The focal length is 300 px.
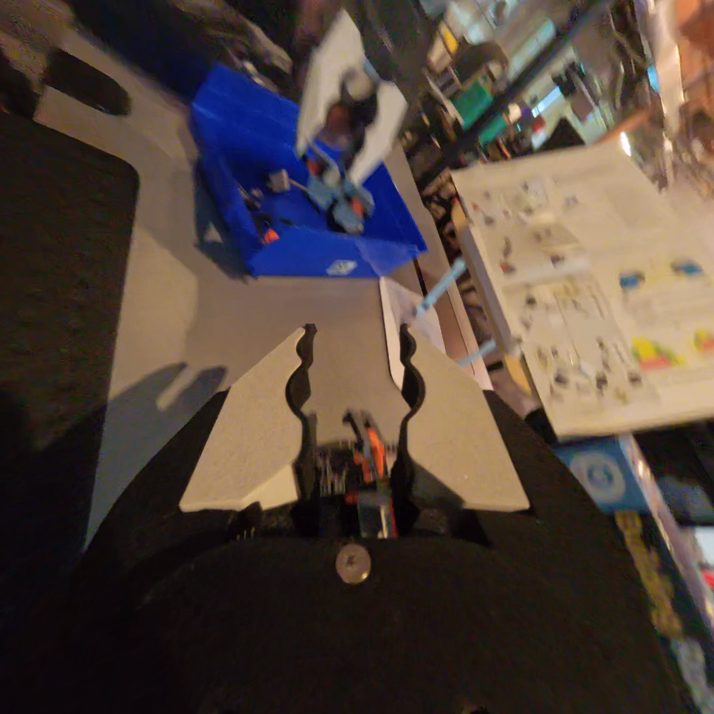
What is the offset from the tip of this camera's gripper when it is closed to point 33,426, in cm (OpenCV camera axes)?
(-20.2, 5.8, 3.4)

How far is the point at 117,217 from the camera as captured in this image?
0.273 m

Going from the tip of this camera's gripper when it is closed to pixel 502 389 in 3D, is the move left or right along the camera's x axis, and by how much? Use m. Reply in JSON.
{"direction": "right", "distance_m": 1.236}

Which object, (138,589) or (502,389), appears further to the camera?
(502,389)

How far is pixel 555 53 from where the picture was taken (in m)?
0.797

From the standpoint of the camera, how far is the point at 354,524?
0.935 feet

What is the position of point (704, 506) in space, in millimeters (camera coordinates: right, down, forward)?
(1086, 466, 936)

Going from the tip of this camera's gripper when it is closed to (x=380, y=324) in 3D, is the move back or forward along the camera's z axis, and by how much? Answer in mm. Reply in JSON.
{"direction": "forward", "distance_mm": 350}

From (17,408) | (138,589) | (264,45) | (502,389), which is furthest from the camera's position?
(502,389)

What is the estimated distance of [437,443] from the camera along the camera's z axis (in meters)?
0.075

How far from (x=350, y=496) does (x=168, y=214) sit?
0.354m

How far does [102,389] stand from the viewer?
223mm

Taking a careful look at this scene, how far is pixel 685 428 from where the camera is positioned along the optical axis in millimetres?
995

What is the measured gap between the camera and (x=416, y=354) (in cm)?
11.0

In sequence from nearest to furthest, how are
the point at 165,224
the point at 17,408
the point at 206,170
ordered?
1. the point at 17,408
2. the point at 165,224
3. the point at 206,170

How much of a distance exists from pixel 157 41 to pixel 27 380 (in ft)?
1.501

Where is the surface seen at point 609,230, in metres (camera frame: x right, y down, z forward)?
(0.363, -0.183, 0.431)

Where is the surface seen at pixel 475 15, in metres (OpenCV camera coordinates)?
(1.632, -4.728, 4.142)

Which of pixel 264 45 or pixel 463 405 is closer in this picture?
pixel 463 405

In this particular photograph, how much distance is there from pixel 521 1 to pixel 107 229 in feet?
21.366

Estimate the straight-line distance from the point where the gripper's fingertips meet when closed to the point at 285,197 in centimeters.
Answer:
41.0

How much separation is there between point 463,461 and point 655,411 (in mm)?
409

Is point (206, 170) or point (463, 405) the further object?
point (206, 170)

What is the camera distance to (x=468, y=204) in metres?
0.472

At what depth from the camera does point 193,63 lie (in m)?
0.404

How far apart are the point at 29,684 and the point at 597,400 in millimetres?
498

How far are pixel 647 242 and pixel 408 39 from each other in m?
0.417
